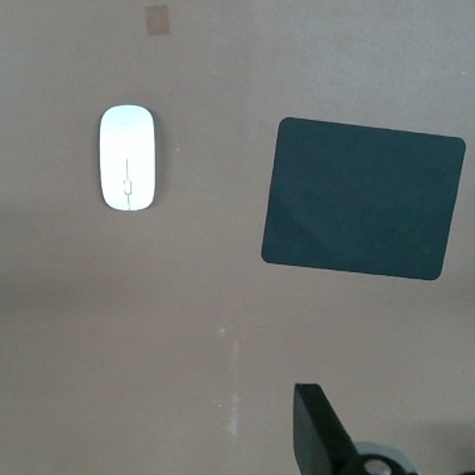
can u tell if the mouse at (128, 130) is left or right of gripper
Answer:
left
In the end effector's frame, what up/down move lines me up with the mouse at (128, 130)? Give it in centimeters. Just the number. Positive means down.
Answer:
-10.3
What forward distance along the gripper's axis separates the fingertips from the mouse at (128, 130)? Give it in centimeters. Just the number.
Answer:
38.1
